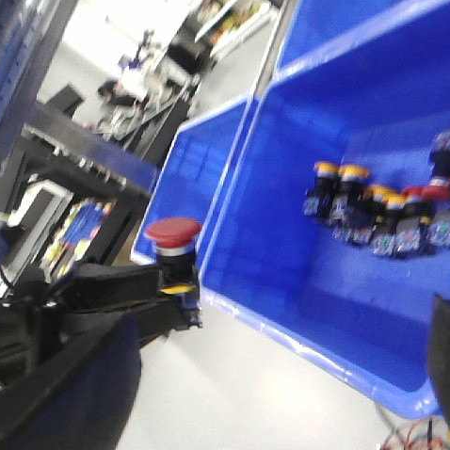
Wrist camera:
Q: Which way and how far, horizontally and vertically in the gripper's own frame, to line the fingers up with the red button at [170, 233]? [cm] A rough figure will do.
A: 8 cm left, then 5 cm down
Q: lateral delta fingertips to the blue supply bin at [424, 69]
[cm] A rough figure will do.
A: 15 cm right
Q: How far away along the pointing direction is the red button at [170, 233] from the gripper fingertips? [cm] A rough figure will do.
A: 19 cm
